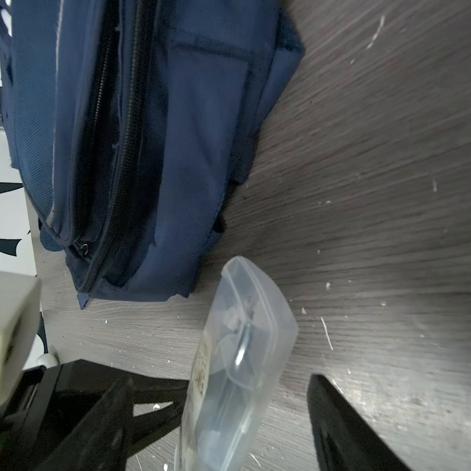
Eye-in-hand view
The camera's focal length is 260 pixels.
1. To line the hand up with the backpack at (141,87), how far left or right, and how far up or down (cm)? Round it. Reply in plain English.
Adjust 4 cm left and 9 cm up.
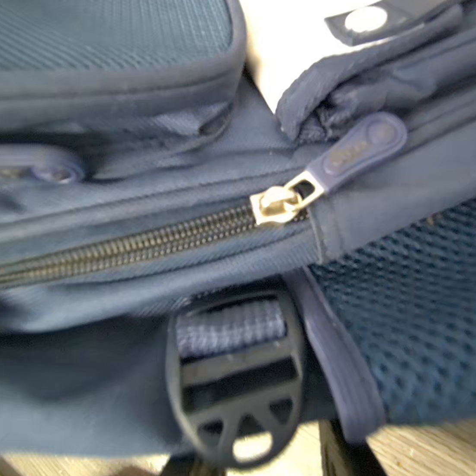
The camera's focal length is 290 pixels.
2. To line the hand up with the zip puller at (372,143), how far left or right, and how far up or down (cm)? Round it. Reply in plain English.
Adjust 2 cm right and 8 cm up.
